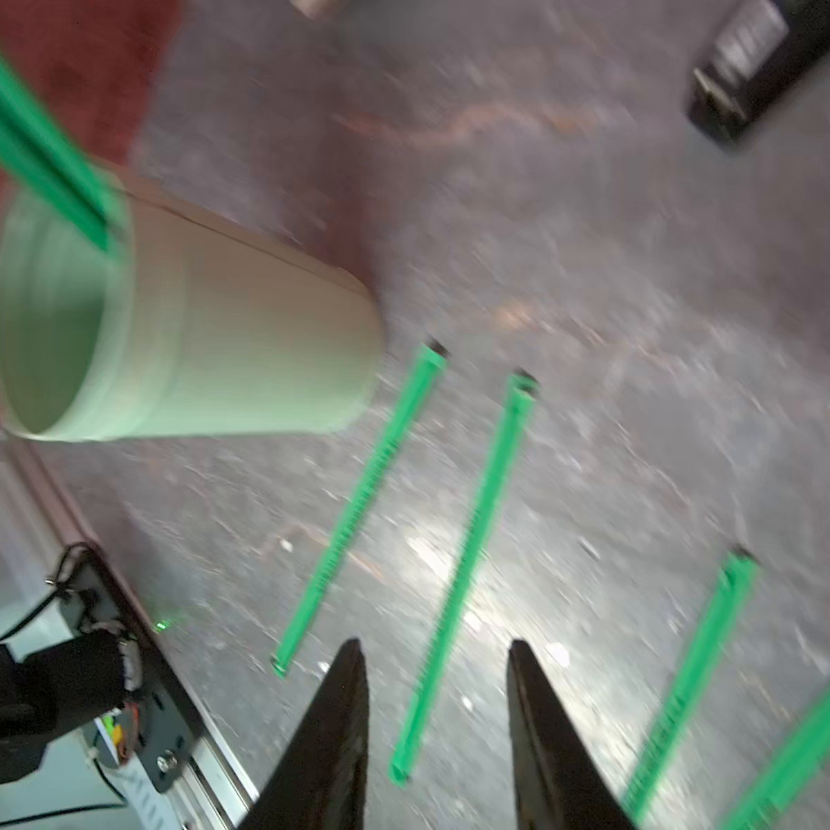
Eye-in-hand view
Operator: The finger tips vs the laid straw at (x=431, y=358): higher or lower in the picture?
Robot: lower
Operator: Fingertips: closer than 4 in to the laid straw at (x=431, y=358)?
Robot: no
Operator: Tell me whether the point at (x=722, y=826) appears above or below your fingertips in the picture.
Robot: below
